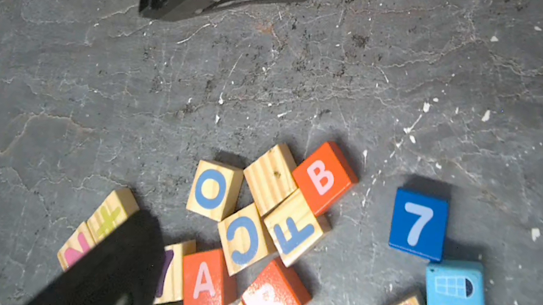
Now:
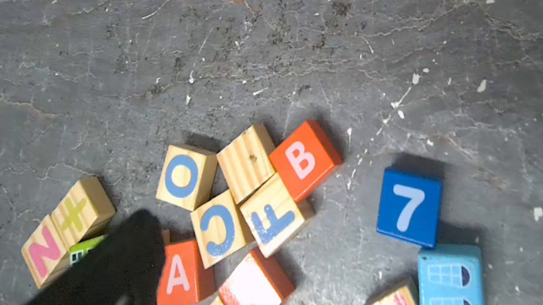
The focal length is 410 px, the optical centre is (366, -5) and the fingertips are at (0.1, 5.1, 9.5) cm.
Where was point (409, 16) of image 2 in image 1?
[421, 50]
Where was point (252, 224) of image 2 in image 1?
[275, 235]
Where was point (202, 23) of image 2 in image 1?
[232, 49]
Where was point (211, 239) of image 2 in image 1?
[236, 248]
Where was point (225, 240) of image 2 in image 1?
[249, 249]
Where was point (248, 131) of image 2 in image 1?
[273, 149]
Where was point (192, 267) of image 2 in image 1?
[217, 274]
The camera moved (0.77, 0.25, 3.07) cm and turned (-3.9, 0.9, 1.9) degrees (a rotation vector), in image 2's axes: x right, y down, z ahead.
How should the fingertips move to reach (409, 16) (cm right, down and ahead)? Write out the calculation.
Same point in image 1: (421, 50)
Lens distortion: small
Corrected for the turn = (421, 50) rotated by (3.9, -0.9, -1.9) degrees = (415, 20)
Parallax in x = 415 - 409 = 6 px, too small to triangulate
Estimated depth ~ 24.5 cm
Right of the camera ~ 2.5 cm
Down from the camera ~ 1.1 cm
From the fingertips = (right, down, depth) - fingertips = (2.5, 1.1, 24.5) - (0.1, 5.1, 9.5) = (2.4, -4.0, 15.0) cm
If I closed now, would that point be between the fingertips? no
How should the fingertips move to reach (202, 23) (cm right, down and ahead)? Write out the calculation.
Same point in image 1: (232, 49)
Lens distortion: small
Corrected for the turn = (232, 49) rotated by (3.9, -0.9, -1.9) degrees = (227, 26)
Parallax in x = 227 - 202 = 25 px
Pixels from centre = 227 - 366 = -139 px
Depth = (focal length * move right - pixels from centre * move ahead) / parallax = (410 * 0.77 - (-139) * 3.07) / 25 = (315.7 - (-426.73)) / 25 = 742.43 / 25 = 29.7 cm
Right of the camera = (x - centre x) * depth / focal length = (202 - 366) * 29.7 / 410 = -11.9 cm
Down from the camera = (y - centre y) * depth / focal length = (23 - (-5)) * 29.7 / 410 = 2.0 cm
From the fingertips = (right, down, depth) - fingertips = (-11.9, 2.0, 29.7) - (0.1, 5.1, 9.5) = (-12.0, -3.1, 20.2) cm
If I closed now, would that point be between the fingertips? no
